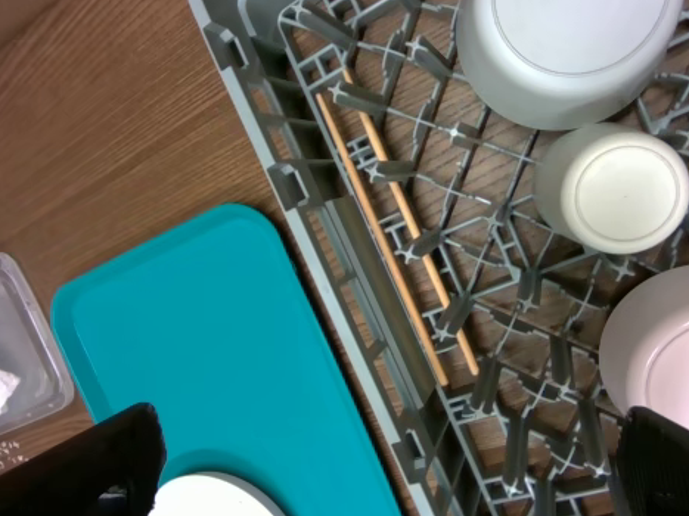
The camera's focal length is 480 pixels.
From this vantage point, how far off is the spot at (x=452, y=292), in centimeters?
36.6
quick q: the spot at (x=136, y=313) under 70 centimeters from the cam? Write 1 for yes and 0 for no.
1
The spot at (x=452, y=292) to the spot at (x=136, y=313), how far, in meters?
0.323
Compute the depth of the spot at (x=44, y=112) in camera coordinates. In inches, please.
19.9
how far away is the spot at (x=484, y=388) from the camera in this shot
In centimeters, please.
34.5
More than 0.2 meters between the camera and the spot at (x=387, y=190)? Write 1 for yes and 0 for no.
1
